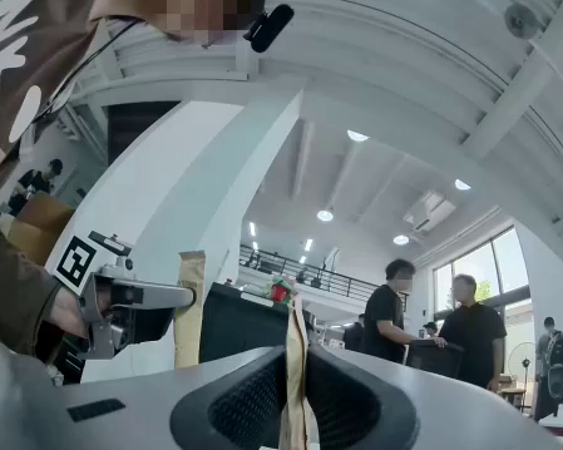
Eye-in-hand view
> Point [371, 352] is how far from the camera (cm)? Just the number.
114.3
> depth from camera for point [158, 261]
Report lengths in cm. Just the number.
51.1
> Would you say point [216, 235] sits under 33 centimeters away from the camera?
no
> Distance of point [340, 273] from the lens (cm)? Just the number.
682.4
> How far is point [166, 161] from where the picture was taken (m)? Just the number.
1.217
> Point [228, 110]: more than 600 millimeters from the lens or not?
yes
